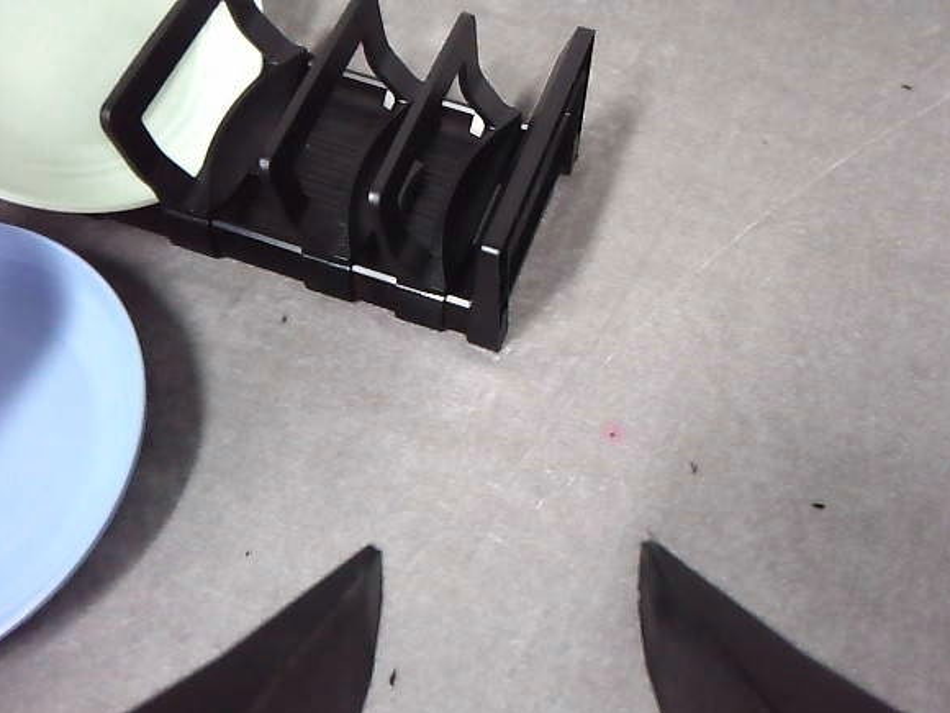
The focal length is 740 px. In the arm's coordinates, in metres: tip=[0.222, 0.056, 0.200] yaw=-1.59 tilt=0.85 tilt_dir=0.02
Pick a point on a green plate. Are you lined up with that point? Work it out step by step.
Green plate: pixel (54, 117)
Going straight down, the gripper lands at: (522, 685)
Gap right in the image ≈ -0.203 m
Gap up in the image ≈ 0.221 m
Image right, in the arm's axes = (cos(yaw), sin(yaw)) = (cos(-1.59), sin(-1.59)) = (-0.019, -1.000)
Image up, in the arm's axes = (-sin(yaw), cos(yaw)) = (1.000, -0.019)
Move = gap right × image right + gap up × image up = -0.203 × (-0.019, -1.000) + 0.221 × (1.000, -0.019) = (0.225, 0.199) m
New position = tip + move = (0.222, 0.056) + (0.225, 0.199) = (0.447, 0.255) m
Distance to move = √(0.225² + 0.199²) = 0.300 m
Lined up (within 0.02 m)? 0.300 ≥ 0.02, so no
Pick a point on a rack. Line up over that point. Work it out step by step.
Rack: pixel (395, 182)
Going straight down, the gripper lands at: (522, 685)
Gap right in the image ≈ -0.048 m
Gap up in the image ≈ 0.169 m
Image right, in the arm's axes = (cos(yaw), sin(yaw)) = (cos(-1.59), sin(-1.59)) = (-0.019, -1.000)
Image up, in the arm's axes = (-sin(yaw), cos(yaw)) = (1.000, -0.019)
Move = gap right × image right + gap up × image up = -0.048 × (-0.019, -1.000) + 0.169 × (1.000, -0.019) = (0.170, 0.045) m
New position = tip + move = (0.222, 0.056) + (0.170, 0.045) = (0.392, 0.101) m
Distance to move = √(0.170² + 0.045²) = 0.176 m
Lined up already (within 0.02 m)? 0.176 ≥ 0.02, so no
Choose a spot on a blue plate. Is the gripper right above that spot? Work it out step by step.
Blue plate: pixel (38, 426)
Going straight down, the gripper lands at: (522, 685)
Gap right in the image ≈ -0.206 m
Gap up in the image ≈ 0.099 m
Image right, in the arm's axes = (cos(yaw), sin(yaw)) = (cos(-1.59), sin(-1.59)) = (-0.019, -1.000)
Image up, in the arm's axes = (-sin(yaw), cos(yaw)) = (1.000, -0.019)
Move = gap right × image right + gap up × image up = -0.206 × (-0.019, -1.000) + 0.099 × (1.000, -0.019) = (0.103, 0.204) m
New position = tip + move = (0.222, 0.056) + (0.103, 0.204) = (0.325, 0.260) m
Distance to move = √(0.103² + 0.204²) = 0.229 m
Lined up (within 0.02 m)? 0.229 ≥ 0.02, so no
